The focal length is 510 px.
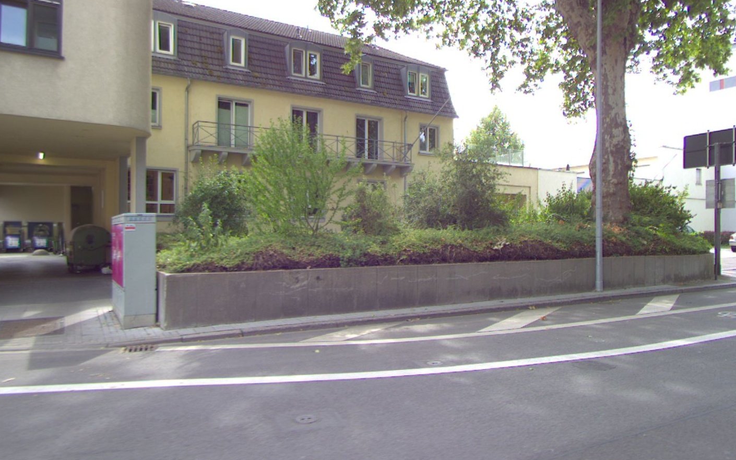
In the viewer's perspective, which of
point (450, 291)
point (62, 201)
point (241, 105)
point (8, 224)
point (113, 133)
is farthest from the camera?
point (62, 201)

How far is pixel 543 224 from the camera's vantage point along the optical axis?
14.3 metres

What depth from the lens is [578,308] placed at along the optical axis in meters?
10.8

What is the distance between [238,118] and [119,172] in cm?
854

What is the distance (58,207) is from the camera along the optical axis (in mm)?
31979

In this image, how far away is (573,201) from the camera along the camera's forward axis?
17049 millimetres

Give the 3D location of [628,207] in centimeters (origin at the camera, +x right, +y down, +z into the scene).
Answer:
(928, -79, 1851)

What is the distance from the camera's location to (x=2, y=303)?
10.2 m

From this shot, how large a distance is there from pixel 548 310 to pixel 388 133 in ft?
60.2

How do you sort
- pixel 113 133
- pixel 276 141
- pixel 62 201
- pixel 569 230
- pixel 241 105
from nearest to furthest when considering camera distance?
1. pixel 276 141
2. pixel 113 133
3. pixel 569 230
4. pixel 241 105
5. pixel 62 201

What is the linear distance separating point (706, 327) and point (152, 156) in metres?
19.8

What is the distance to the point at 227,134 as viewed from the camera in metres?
23.1

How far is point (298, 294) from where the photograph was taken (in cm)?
931

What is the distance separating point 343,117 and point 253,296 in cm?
1835

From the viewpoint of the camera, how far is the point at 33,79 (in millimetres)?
10376

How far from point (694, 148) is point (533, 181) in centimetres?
1475

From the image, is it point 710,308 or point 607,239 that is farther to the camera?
point 607,239

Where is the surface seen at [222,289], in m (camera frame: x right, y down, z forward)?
(-2.45, 0.96, 8.62)

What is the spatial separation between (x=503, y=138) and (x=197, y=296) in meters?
44.3

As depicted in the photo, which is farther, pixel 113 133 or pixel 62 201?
pixel 62 201

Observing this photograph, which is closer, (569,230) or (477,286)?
(477,286)

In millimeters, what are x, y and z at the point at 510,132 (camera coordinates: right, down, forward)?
(13020, -8515, 47064)

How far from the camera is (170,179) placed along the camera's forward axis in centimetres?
2188
